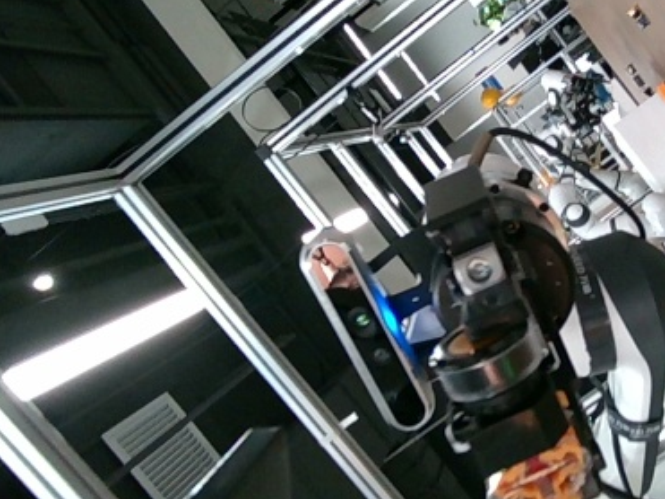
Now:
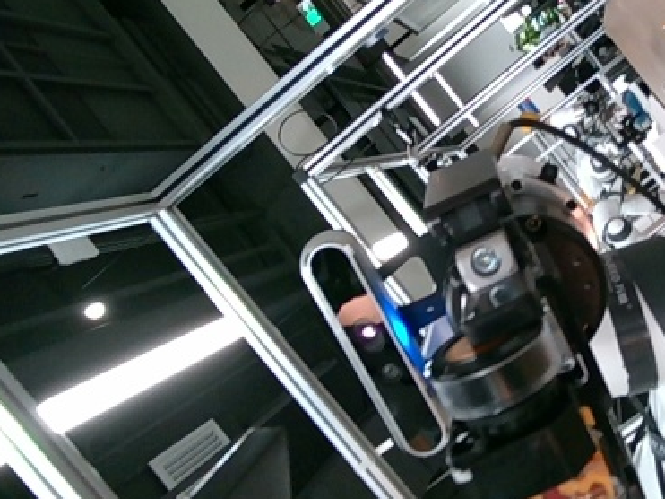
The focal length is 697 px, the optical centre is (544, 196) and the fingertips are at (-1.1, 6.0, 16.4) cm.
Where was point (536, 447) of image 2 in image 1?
[521, 424]
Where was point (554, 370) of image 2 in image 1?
[537, 362]
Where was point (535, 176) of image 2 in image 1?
[511, 180]
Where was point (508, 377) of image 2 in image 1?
[500, 368]
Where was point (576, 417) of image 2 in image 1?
[553, 399]
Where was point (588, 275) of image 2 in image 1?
[559, 273]
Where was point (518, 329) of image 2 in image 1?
[509, 329]
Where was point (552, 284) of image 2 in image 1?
[531, 284]
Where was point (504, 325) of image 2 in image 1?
[498, 326]
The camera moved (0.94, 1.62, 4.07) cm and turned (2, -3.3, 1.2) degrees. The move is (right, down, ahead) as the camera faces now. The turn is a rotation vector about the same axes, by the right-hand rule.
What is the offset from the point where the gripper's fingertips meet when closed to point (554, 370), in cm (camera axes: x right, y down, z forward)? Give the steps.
Match in image 1: (537, 362)
Lens distortion: small
With the camera's turn undone = (537, 362) rotated by (-2, 3.3, -1.2) degrees = (581, 388)
Parallax in x = 581 - 554 = 27 px
Pixels from centre = 581 - 544 = 37 px
Depth = (focal length * move right - pixels from centre * move ahead) / parallax = (697 * 0.94 - 37 * 4.07) / 27 = (655.18 - 150.59) / 27 = 504.59 / 27 = 18.7 cm
Right of the camera = (x - centre x) * depth / focal length = (554 - 544) * 18.7 / 697 = 0.3 cm
Down from the camera = (y - centre y) * depth / focal length = (370 - 196) * 18.7 / 697 = 4.7 cm
Offset = (right, down, depth) - fingertips = (0.3, 4.7, 18.7) - (-1.1, 6.0, 16.4) = (1.4, -1.3, 2.3) cm
Between the fingers? no
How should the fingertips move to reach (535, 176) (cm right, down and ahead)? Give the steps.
Match in image 1: (511, 180)
Lens distortion: small
With the camera's turn undone = (511, 180) rotated by (-2, 3.3, -1.2) degrees = (551, 205)
Parallax in y = 205 - 176 = 29 px
Pixels from centre = 205 - 196 = 9 px
Depth = (focal length * move down - pixels from centre * move ahead) / parallax = (697 * 1.62 - 9 * 4.07) / 29 = (1129.14 - 36.63) / 29 = 1092.51 / 29 = 37.7 cm
Right of the camera = (x - centre x) * depth / focal length = (535 - 544) * 37.7 / 697 = -0.5 cm
Down from the camera = (y - centre y) * depth / focal length = (176 - 196) * 37.7 / 697 = -1.1 cm
Offset = (right, down, depth) - fingertips = (-0.5, -1.1, 37.7) - (-1.1, 6.0, 16.4) = (0.6, -7.1, 21.3) cm
Between the fingers? no
